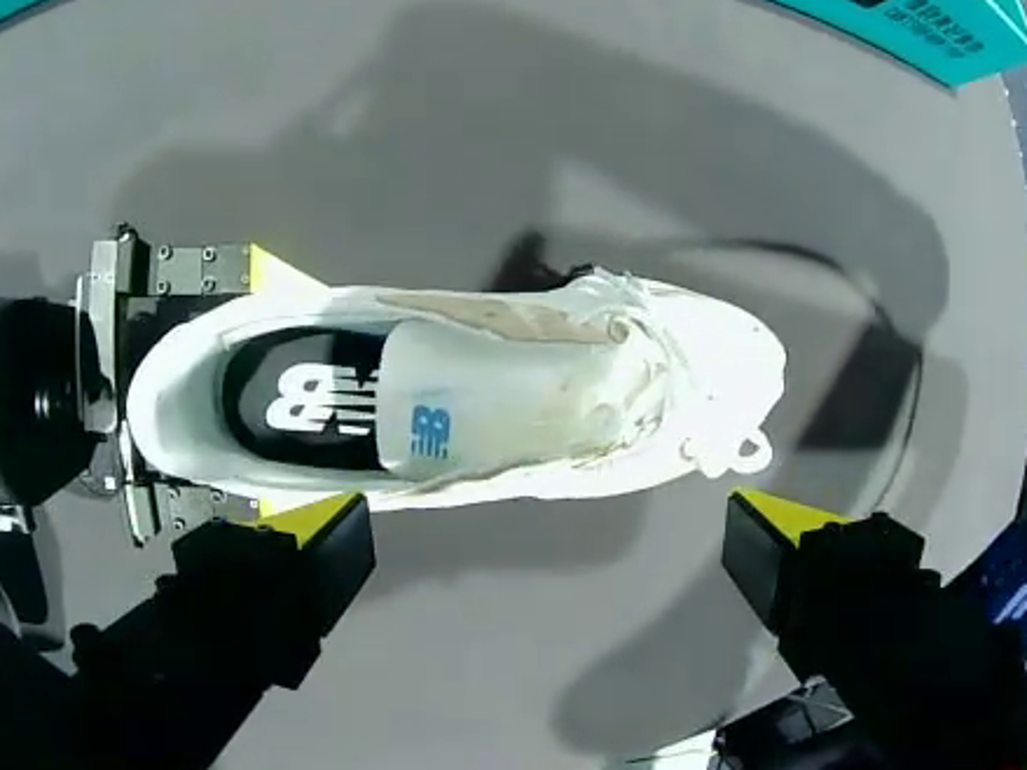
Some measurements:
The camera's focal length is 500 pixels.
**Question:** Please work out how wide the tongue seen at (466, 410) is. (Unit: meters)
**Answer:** ~0.045 m

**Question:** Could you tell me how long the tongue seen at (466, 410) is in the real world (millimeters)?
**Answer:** ~87 mm

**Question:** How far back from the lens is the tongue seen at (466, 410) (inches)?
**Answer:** ~6.4 in

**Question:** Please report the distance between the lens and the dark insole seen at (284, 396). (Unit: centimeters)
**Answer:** ~18.4 cm

